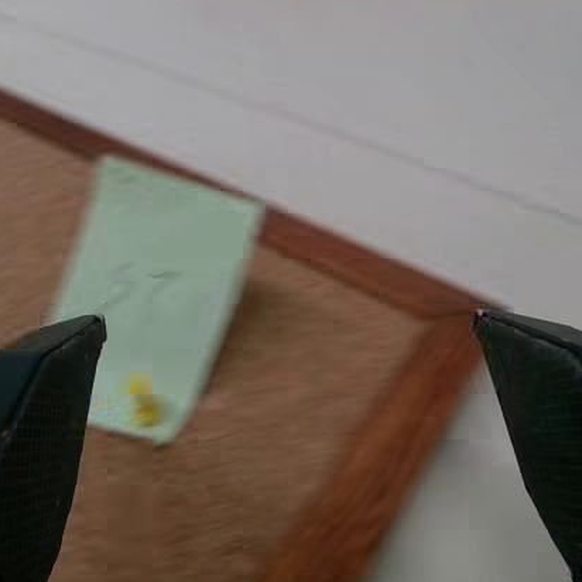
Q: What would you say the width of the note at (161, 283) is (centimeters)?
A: 4.9 cm
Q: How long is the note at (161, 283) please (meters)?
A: 0.072 m
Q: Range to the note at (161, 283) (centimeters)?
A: 15.8 cm
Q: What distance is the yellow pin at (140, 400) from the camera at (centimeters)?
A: 15.1 cm
